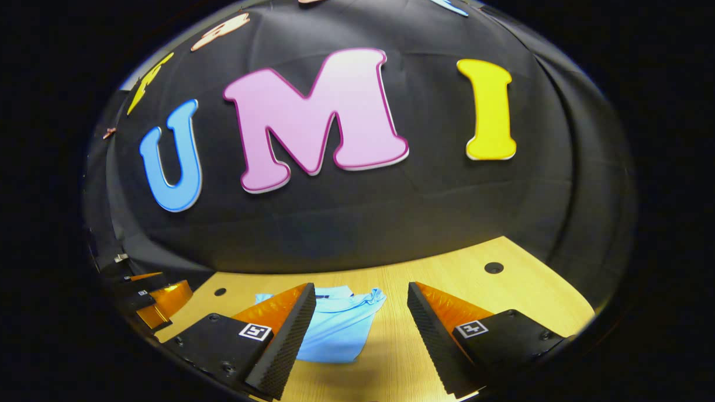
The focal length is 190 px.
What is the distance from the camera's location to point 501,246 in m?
0.416

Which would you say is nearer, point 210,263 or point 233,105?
point 233,105

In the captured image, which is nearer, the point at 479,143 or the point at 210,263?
the point at 479,143

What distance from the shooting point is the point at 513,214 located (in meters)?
0.426

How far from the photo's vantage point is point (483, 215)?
0.428m

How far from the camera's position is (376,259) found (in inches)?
19.14

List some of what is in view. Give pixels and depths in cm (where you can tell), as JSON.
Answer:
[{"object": "shirt", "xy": [341, 327], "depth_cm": 29.9}, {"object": "wooden table", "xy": [510, 291]}]

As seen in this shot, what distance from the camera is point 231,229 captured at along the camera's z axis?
0.441 metres

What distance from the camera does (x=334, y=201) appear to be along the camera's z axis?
16.00 inches

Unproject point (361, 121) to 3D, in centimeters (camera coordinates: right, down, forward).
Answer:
(0.8, -17.5, 33.6)

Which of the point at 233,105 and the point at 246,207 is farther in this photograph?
the point at 246,207

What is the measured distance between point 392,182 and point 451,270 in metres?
0.297

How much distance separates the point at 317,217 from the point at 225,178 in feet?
0.858

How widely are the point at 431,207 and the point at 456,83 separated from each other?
1.120 ft

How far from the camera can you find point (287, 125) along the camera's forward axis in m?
0.335

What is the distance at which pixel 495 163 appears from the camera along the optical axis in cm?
36.5

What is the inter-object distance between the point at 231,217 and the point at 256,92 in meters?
0.367

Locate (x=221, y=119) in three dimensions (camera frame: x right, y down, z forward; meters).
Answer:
(-0.327, -0.225, 0.321)
